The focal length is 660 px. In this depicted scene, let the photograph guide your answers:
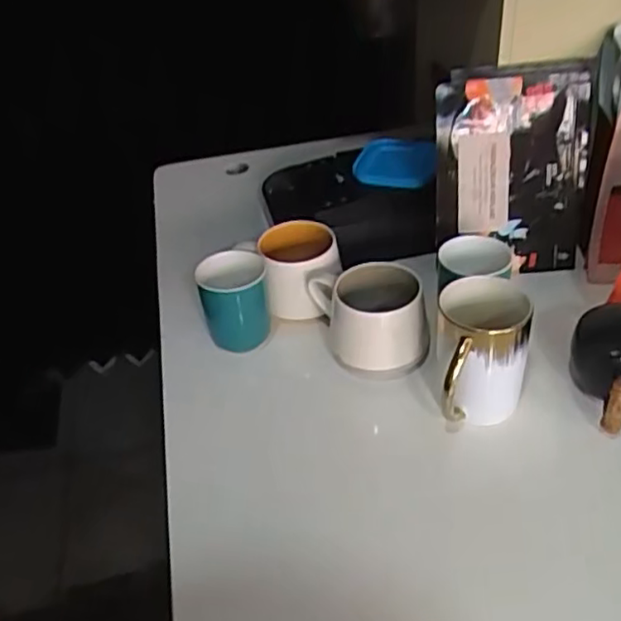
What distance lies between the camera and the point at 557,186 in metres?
0.66

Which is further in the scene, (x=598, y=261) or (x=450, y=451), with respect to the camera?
(x=598, y=261)

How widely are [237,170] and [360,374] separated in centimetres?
47.4

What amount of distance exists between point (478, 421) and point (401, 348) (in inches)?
3.77

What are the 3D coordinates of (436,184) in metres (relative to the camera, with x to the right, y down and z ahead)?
(0.130, -0.130, 0.681)

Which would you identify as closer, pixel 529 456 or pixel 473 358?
pixel 473 358

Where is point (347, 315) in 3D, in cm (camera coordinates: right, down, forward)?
(3.1, 0.5, 56.2)

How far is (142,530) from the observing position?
5.421ft

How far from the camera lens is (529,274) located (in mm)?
702

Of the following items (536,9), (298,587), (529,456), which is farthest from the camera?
(536,9)

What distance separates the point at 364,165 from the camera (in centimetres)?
78.8

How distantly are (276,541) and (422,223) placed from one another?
35.7 centimetres

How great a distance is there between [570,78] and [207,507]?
513mm

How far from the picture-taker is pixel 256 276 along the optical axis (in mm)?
603

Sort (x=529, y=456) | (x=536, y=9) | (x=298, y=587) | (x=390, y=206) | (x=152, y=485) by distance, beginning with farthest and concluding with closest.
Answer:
(x=152, y=485), (x=390, y=206), (x=536, y=9), (x=529, y=456), (x=298, y=587)

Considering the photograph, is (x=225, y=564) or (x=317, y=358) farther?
(x=317, y=358)

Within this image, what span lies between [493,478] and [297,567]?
0.576 feet

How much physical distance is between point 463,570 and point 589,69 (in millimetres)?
475

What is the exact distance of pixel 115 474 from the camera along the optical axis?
170.1cm

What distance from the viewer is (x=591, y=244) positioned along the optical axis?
67.7cm

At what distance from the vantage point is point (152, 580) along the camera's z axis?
1.38m

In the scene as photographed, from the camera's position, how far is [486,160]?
64.0cm

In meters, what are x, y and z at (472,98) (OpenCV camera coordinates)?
(0.154, -0.202, 0.631)
